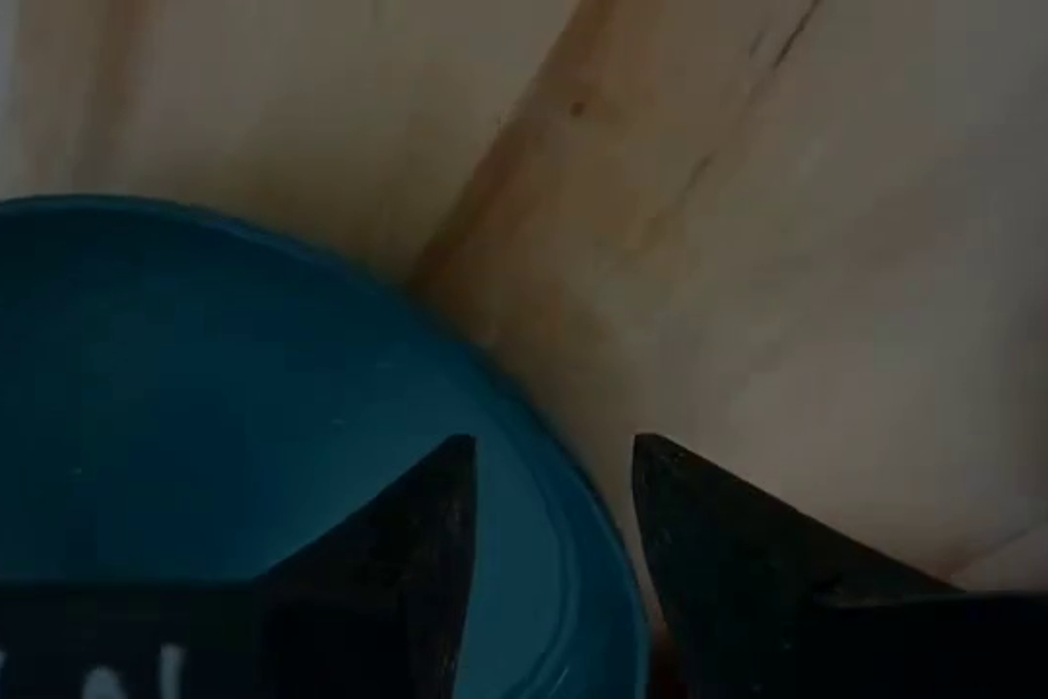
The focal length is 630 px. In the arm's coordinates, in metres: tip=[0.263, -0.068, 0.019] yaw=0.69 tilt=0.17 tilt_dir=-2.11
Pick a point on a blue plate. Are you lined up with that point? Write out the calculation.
Blue plate: at (165, 389)
Going straight down, the gripper lands at: (573, 391)
Gap right in the picture ≈ -0.098 m
Gap up in the picture ≈ -0.005 m
Picture right, in the arm's axes = (cos(yaw), sin(yaw)) = (cos(0.69), sin(0.69)) = (0.771, 0.637)
Picture up, in the arm's axes = (-sin(yaw), cos(yaw)) = (-0.637, 0.771)
Move = gap right × picture right + gap up × picture up = -0.098 × (0.771, 0.637) + (-0.005) × (-0.637, 0.771) = (-0.072, -0.066) m
New position = tip + move = (0.263, -0.068) + (-0.072, -0.066) = (0.191, -0.134) m
Length of the move = √((-0.072)² + (-0.066)²) = 0.098 m
Lined up (within 0.02 m)? 0.098 ≥ 0.02, so no
